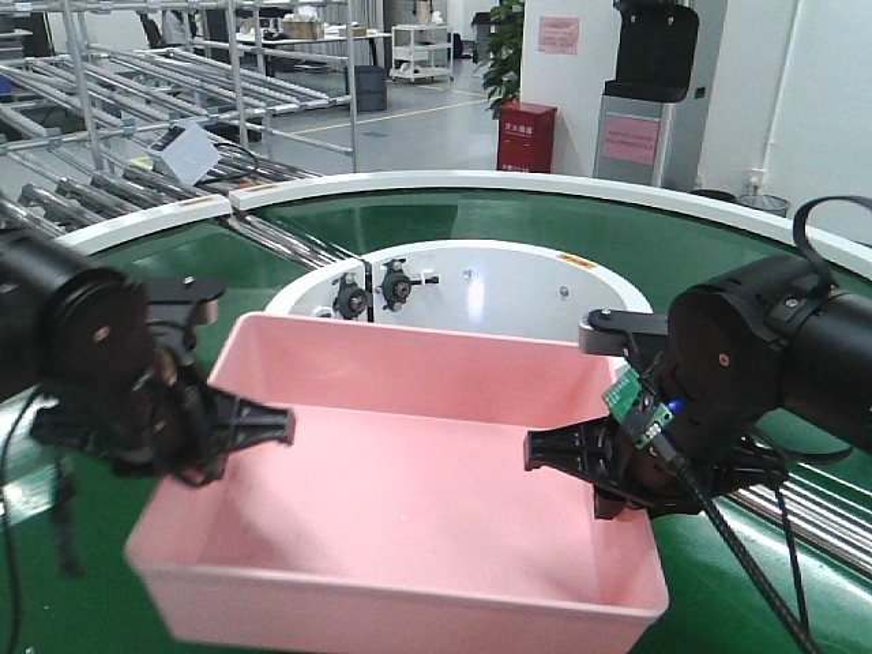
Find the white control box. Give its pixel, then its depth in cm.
(180, 147), 199.2 cm
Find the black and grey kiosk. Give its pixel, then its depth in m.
(649, 127), 3.313 m
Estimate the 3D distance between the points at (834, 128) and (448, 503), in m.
3.251
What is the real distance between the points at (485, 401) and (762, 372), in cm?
35.4
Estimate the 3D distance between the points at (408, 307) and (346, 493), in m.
0.818
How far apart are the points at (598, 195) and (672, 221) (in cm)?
19.7
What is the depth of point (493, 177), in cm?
181.7
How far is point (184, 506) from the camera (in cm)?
45.2
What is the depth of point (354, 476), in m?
0.580
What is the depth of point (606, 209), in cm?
174.8
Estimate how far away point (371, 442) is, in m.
0.615
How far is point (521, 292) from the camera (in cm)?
134.7
